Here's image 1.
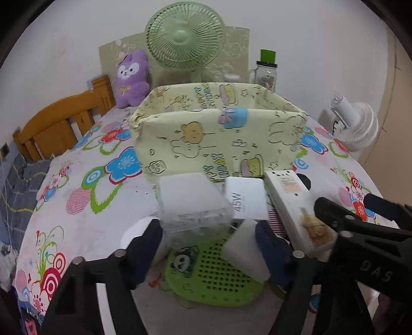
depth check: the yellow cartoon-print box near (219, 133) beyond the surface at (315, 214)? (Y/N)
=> Y
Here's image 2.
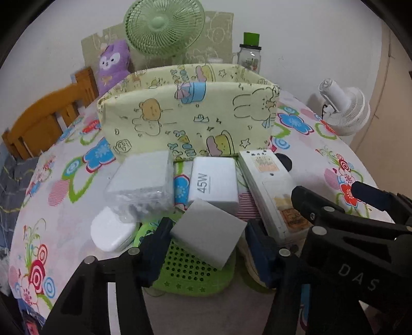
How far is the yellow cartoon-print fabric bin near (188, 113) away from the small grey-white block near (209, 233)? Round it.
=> 4 in
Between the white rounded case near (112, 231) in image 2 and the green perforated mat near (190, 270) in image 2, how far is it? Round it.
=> 3 in
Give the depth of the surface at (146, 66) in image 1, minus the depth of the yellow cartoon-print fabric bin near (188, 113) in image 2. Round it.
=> 11 in
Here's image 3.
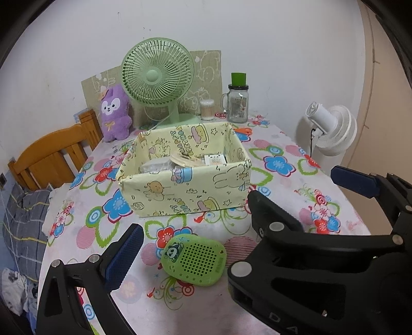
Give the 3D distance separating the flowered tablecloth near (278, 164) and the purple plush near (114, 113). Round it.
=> 22 in
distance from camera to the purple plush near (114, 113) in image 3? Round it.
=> 19 in
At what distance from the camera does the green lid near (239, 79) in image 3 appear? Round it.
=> 18 in
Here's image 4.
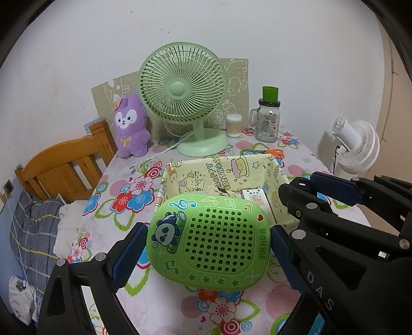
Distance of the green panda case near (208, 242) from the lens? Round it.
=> 4 in
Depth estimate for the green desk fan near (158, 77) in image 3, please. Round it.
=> 13 in
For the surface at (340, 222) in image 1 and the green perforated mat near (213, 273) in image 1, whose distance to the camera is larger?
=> The green perforated mat near (213, 273) in image 1
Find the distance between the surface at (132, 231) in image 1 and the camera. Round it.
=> 6 in
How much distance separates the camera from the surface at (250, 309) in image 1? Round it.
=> 4 in
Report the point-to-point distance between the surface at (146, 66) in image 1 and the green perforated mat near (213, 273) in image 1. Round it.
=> 24 in
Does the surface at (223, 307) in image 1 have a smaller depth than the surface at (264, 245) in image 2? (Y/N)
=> N
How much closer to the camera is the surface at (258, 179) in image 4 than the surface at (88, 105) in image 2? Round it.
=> 7 in
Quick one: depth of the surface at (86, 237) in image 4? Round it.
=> 11 in
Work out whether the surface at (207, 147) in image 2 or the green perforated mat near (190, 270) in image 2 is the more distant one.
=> The surface at (207, 147) in image 2
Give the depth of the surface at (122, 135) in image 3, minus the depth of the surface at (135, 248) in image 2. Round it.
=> 18 in
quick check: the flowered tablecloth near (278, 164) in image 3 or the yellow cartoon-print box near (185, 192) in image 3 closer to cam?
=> The yellow cartoon-print box
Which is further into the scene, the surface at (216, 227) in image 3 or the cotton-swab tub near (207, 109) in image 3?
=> The cotton-swab tub near (207, 109) in image 3
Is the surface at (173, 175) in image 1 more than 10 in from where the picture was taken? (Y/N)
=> N
